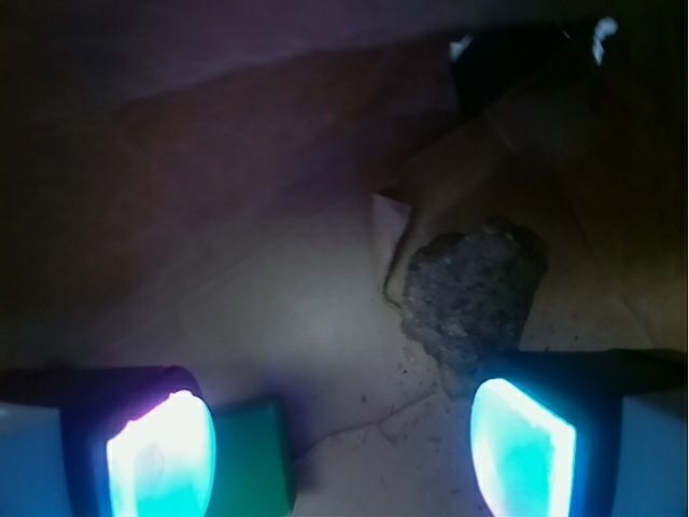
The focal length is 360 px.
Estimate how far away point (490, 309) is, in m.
0.076
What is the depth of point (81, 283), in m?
0.107
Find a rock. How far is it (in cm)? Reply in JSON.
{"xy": [469, 284], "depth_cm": 7.7}
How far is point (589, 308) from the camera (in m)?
0.096
